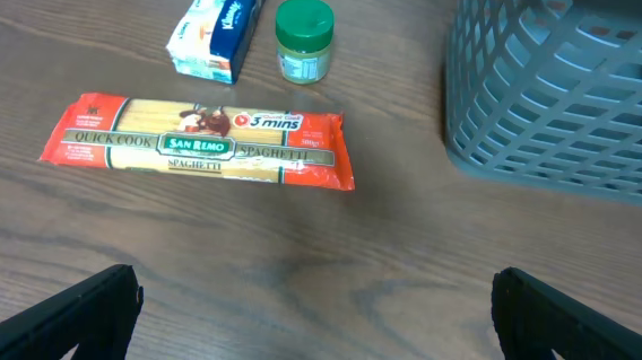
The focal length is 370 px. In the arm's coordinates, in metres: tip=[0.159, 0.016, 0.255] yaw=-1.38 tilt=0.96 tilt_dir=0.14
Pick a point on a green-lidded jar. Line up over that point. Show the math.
Green-lidded jar: at (305, 16)
Spot straight below the gripper: (290, 336)
Error right in the picture ≈ 0.001 m
Error up in the picture ≈ 0.313 m
Picture right, in the arm's axes = (cos(yaw), sin(yaw)) = (cos(-1.38), sin(-1.38)) = (0.190, -0.982)
Picture up, in the arm's axes = (-sin(yaw), cos(yaw)) = (0.982, 0.190)
Move = error right × picture right + error up × picture up = 0.001 × (0.190, -0.982) + 0.313 × (0.982, 0.190) = (0.308, 0.058) m
Goal = tip + move = (0.159, 0.016) + (0.308, 0.058) = (0.467, 0.074) m
Length of the move = √(0.308² + 0.058²) = 0.313 m
Lined up before moving (within 0.02 m)? 0.313 ≥ 0.02, so no
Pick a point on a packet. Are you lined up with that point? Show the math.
Packet: at (116, 132)
Spot straight below the gripper: (290, 336)
Error right in the picture ≈ -0.191 m
Error up in the picture ≈ 0.189 m
Picture right, in the arm's axes = (cos(yaw), sin(yaw)) = (cos(-1.38), sin(-1.38)) = (0.190, -0.982)
Picture up, in the arm's axes = (-sin(yaw), cos(yaw)) = (0.982, 0.190)
Move = error right × picture right + error up × picture up = -0.191 × (0.190, -0.982) + 0.189 × (0.982, 0.190) = (0.149, 0.223) m
Goal = tip + move = (0.159, 0.016) + (0.149, 0.223) = (0.308, 0.239) m
Length of the move = √(0.149² + 0.223²) = 0.268 m
Lined up (within 0.02 m)? 0.268 ≥ 0.02, so no
